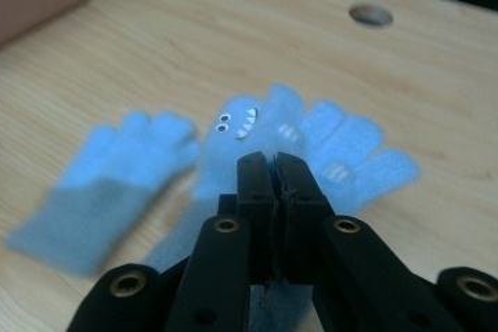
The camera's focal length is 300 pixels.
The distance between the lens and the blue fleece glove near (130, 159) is 20.2 cm.
